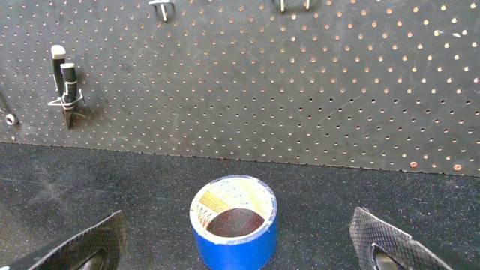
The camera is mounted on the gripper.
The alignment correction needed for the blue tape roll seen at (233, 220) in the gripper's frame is 0.4 inches left and 6.0 inches down.
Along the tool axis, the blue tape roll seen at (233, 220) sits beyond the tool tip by 5.4 inches.
